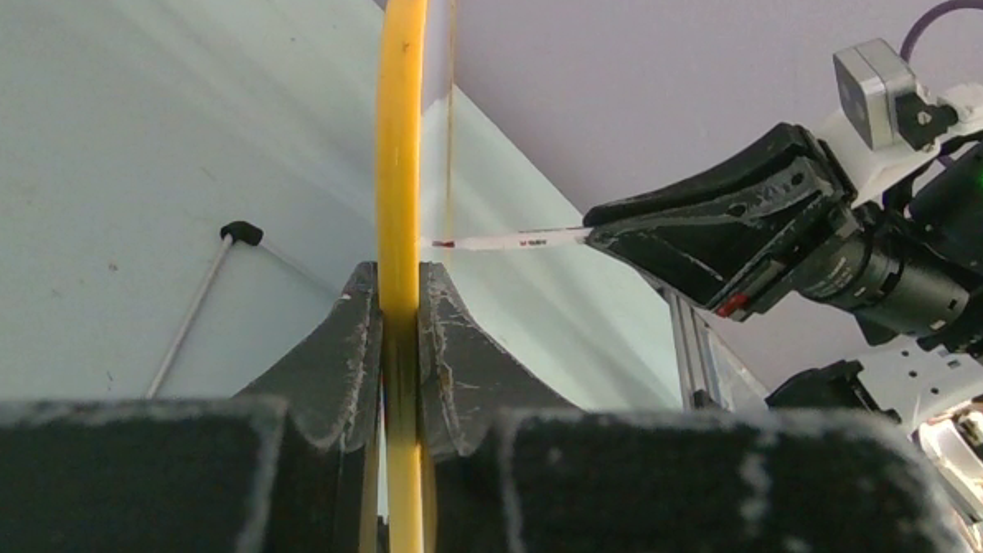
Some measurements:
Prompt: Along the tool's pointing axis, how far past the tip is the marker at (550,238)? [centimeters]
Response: 16.6

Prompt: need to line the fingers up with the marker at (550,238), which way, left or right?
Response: right

